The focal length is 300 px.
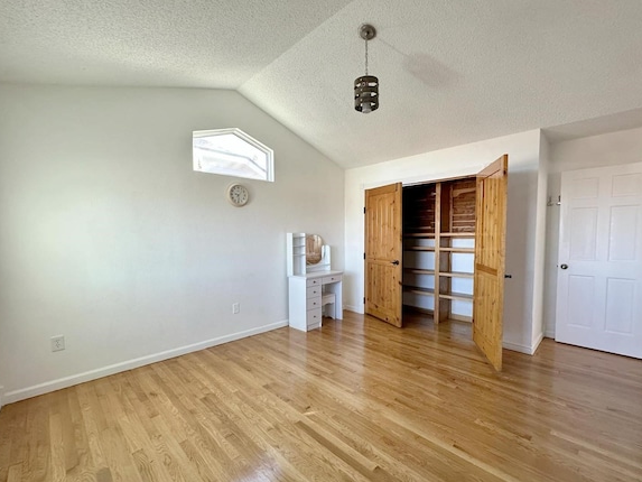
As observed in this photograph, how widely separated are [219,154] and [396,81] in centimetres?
217

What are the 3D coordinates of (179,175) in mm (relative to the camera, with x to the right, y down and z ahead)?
(-1519, -704, 3309)

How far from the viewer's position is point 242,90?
3.70 meters

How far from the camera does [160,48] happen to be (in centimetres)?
243

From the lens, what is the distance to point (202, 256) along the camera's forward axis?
3484 millimetres

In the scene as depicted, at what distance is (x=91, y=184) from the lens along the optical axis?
277 cm

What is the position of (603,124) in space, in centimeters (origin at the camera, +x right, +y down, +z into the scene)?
(282, -115, 292)

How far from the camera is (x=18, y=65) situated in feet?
7.37

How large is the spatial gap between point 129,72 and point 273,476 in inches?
129

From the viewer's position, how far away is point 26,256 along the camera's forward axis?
2486mm

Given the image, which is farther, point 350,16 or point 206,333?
point 206,333

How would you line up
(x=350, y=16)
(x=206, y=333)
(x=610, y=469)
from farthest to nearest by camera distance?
(x=206, y=333), (x=350, y=16), (x=610, y=469)

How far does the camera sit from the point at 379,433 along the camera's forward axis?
1928 mm

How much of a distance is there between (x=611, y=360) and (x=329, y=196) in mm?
3947

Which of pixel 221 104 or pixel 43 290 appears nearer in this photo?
pixel 43 290

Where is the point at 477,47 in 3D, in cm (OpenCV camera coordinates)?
(123, -151, 235)

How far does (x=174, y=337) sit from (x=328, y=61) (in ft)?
10.6

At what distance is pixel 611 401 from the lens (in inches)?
86.7

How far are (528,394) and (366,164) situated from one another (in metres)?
3.60

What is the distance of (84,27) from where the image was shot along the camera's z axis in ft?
6.53

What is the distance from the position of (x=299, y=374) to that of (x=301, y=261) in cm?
185

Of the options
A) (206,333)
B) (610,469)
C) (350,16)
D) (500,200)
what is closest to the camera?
(610,469)

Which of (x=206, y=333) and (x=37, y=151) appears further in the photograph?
(x=206, y=333)
